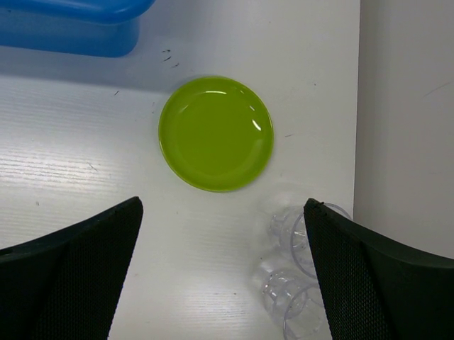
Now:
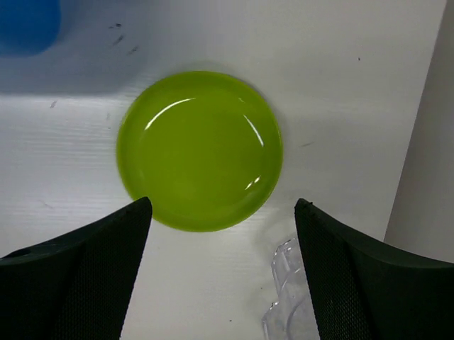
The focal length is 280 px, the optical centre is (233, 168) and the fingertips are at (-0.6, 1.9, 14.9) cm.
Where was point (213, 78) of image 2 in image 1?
[227, 82]
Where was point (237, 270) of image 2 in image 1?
[240, 237]
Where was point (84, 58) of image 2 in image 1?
[143, 67]
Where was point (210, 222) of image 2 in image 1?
[220, 184]
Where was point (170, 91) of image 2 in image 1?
[198, 88]
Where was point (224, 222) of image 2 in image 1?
[230, 185]
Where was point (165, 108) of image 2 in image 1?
[194, 99]
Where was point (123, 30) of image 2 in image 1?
[171, 54]
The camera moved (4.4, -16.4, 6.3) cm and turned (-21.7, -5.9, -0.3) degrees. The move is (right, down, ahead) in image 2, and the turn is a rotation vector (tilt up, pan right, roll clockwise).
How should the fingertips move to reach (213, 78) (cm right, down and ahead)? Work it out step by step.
In image 1: (227, 82)
Lens distortion: small
Corrected for the turn = (227, 82) rotated by (21.7, 5.9, 0.3) degrees = (259, -58)
Parallax in y = -58 − 78 = -136 px
Pixels from centre = -58 − 168 = -226 px
Depth = (focal length × move down − pixels from centre × move ahead) ÷ parallax = (280 × (-16.4) − (-226) × 6.3) ÷ (-136) = (-4592 − (-1423.8)) ÷ (-136) = -3168.2 ÷ (-136) = 23.3 cm
Right of the camera = (x − centre x) × depth ÷ focal length = (213 − 233) × 23.3 ÷ 280 = -1.7 cm
Down from the camera = (y − centre y) × depth ÷ focal length = (78 − 168) × 23.3 ÷ 280 = -7.5 cm
Offset = (right, down, depth) − fingertips = (-1.7, -7.5, 23.3) − (-0.6, 1.9, 14.9) = (-1.1, -9.4, 8.4) cm
Between the fingers? no
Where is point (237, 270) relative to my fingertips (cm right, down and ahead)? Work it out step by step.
In image 1: (240, 237)
Lens distortion: small
Corrected for the turn = (240, 237) rotated by (21.7, 5.9, 0.3) degrees = (269, 129)
Parallax in y = 129 − 270 = -141 px
Pixels from centre = 129 − 168 = -39 px
Depth = (focal length × move down − pixels from centre × move ahead) ÷ parallax = (280 × (-16.4) − (-39) × 6.3) ÷ (-141) = (-4592 − (-245.7)) ÷ (-141) = -4346.3 ÷ (-141) = 30.8 cm
Right of the camera ≈ 0.4 cm
Down from the camera ≈ 11.4 cm
Offset = (right, down, depth) − fingertips = (0.4, 11.4, 30.8) − (-0.6, 1.9, 14.9) = (1.0, 9.5, 15.9) cm
Between the fingers? no
